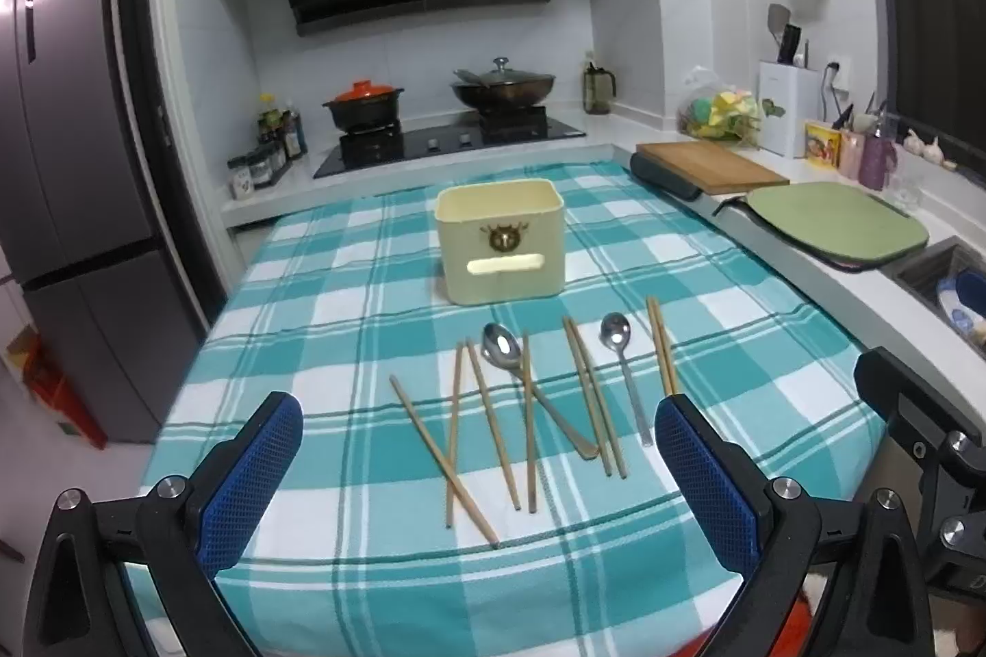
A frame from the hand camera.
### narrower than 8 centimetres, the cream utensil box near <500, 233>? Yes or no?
no

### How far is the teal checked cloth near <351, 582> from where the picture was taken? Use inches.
~9.5 inches

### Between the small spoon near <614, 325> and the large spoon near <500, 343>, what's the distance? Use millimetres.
~129 millimetres

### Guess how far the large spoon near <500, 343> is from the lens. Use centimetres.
~45.0 centimetres

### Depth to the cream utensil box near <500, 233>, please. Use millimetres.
~499 millimetres

